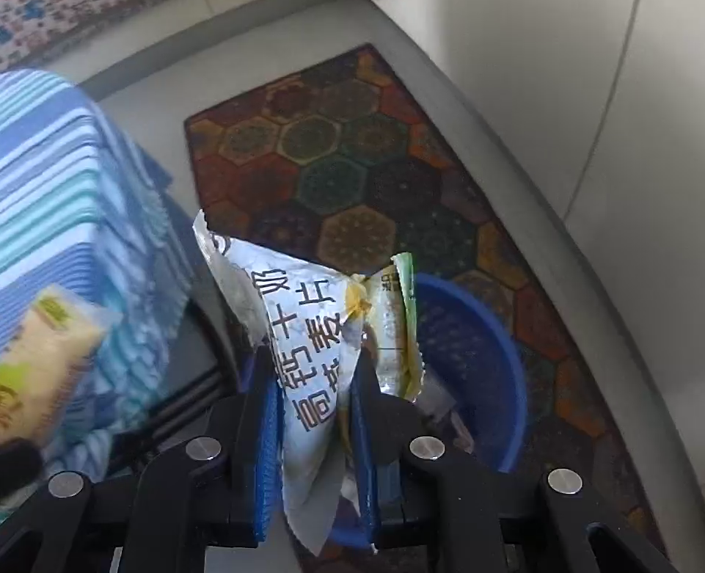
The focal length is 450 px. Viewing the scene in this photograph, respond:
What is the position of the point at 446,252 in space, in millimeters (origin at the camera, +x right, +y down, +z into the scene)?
(147, -51, 696)

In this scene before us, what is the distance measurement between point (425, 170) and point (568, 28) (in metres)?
0.415

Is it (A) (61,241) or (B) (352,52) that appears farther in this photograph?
(B) (352,52)

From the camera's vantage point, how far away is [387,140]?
2.641ft

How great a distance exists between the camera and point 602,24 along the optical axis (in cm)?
31.6

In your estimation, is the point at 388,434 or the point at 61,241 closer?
the point at 388,434

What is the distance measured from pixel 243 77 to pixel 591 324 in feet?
2.890

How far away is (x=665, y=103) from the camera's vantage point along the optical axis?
0.294 m

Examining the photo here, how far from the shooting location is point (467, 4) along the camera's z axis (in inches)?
20.43

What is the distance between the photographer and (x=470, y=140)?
0.781m

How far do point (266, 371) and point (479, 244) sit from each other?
63.8 centimetres

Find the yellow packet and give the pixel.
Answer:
(34, 377)

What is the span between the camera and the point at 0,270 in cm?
23.1

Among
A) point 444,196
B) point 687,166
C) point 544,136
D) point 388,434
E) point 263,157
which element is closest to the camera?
point 388,434

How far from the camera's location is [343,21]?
0.984 metres

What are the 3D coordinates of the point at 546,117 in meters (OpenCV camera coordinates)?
(0.244, -0.201, 0.495)

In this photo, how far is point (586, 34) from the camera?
344 millimetres

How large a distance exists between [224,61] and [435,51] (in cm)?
56.1
